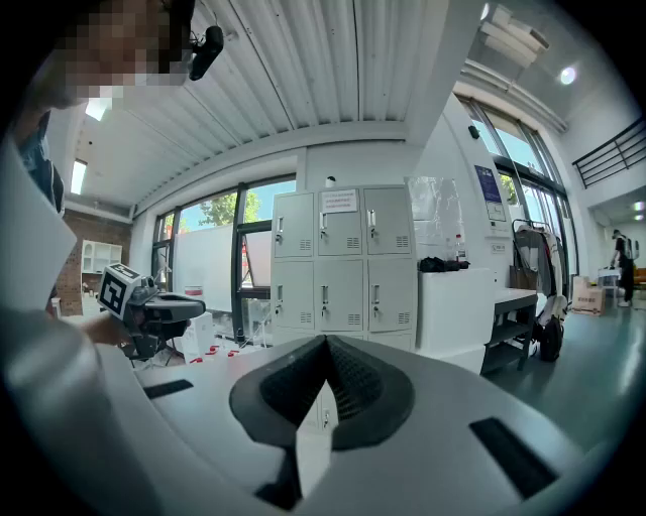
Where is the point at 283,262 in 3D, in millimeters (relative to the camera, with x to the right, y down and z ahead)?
(-276, 24, 980)

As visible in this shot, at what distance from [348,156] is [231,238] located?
1.860 metres

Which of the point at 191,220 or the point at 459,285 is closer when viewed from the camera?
the point at 459,285

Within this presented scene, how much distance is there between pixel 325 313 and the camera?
0.905 m

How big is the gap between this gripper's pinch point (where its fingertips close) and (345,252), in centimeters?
83.3

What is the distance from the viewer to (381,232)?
90.3 cm

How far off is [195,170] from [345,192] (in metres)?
2.458

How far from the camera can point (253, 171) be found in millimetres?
1776

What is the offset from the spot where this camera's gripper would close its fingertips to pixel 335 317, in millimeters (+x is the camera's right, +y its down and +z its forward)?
(72, 309, 787)

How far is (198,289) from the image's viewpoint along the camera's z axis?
141.5cm

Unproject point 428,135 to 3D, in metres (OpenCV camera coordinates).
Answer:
(1.159, -1.386, 1.224)

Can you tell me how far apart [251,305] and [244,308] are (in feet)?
0.414

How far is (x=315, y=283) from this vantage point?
933mm

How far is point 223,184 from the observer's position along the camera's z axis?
1.941 meters

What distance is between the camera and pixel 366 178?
1.444m

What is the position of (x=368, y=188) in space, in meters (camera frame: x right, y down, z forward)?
(0.292, -0.467, 0.940)

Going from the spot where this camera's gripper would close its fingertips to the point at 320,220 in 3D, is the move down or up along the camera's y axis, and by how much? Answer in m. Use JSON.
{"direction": "up", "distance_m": 0.305}

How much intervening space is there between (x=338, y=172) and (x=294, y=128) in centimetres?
83.7

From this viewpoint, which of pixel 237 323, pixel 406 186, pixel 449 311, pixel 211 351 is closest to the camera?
pixel 449 311

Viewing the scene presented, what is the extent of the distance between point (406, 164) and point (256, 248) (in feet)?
6.697

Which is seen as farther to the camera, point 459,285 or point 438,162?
point 438,162

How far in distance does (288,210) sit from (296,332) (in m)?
0.823

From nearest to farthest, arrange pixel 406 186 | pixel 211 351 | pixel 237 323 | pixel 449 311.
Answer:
pixel 449 311 → pixel 406 186 → pixel 211 351 → pixel 237 323

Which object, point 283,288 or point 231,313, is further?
point 231,313

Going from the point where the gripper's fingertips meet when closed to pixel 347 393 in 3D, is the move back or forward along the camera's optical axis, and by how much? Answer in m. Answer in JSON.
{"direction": "back", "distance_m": 0.030}

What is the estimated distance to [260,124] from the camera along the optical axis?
1.391 metres

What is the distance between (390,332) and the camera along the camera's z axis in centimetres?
83.6
